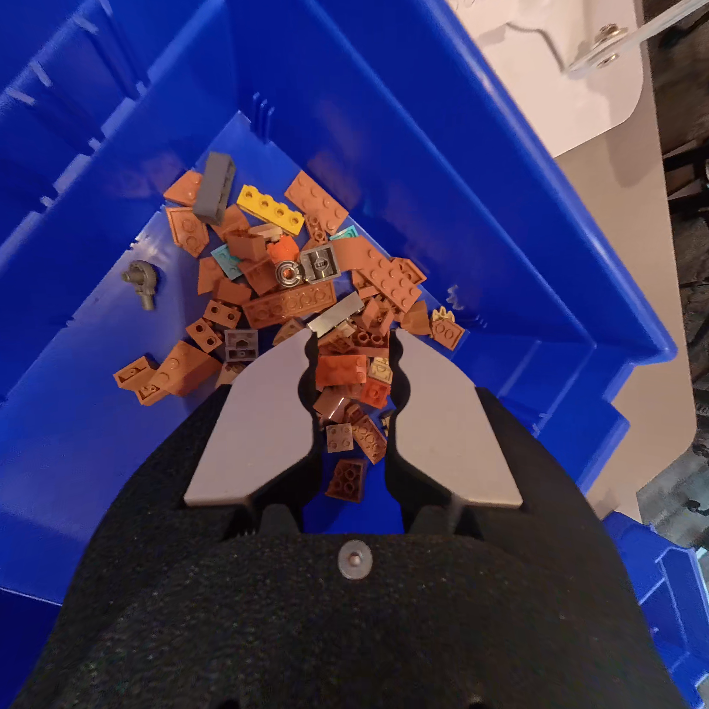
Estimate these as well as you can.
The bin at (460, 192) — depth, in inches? 4.4 in
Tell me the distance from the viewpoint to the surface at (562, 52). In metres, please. 0.187 m
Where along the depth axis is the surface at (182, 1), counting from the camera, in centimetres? 9.0 cm
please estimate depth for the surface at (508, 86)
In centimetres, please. 18.5 cm
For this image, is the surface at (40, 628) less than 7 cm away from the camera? no
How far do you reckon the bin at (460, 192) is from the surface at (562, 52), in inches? 6.9 in
